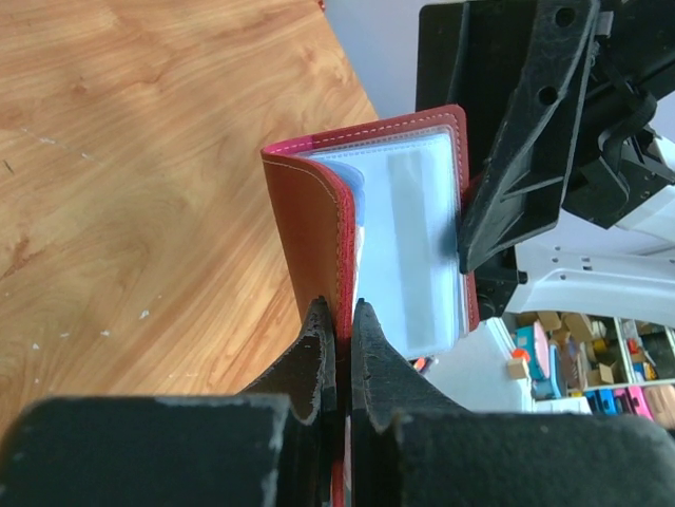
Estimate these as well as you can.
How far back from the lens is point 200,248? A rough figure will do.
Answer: That's 323 millimeters.
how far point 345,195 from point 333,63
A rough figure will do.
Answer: It's about 523 millimeters.
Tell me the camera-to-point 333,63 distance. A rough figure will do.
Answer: About 585 millimeters from the camera.
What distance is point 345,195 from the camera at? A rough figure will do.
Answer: The depth is 115 millimeters.
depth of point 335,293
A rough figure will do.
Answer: I'd say 119 millimeters.
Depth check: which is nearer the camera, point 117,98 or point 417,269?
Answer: point 417,269
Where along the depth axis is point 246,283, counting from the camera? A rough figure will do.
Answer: Its depth is about 349 millimeters.
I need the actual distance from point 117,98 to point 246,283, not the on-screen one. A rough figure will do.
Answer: approx 152 millimeters
